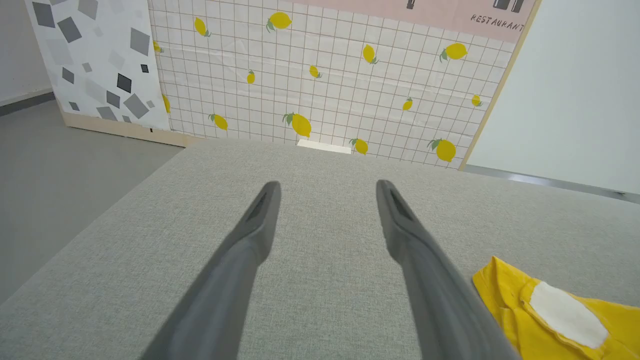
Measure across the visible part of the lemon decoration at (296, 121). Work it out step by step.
Real size: about 11.2 cm
Edges: (288, 114), (309, 133)
Size in pixels = sqrt((309 - 288)^2 + (133 - 114)^2) = 28 px
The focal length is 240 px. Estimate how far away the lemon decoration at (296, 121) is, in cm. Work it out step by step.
Distance from the camera = focal length * real size / size in pixels = 240 * 11.2 / 28 = 96.0 cm
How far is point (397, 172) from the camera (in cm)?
43.6
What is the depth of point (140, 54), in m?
0.885
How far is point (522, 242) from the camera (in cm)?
31.0
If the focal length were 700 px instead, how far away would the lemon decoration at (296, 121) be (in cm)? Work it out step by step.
Distance from the camera = focal length * real size / size in pixels = 700 * 11.2 / 28 = 280.0 cm
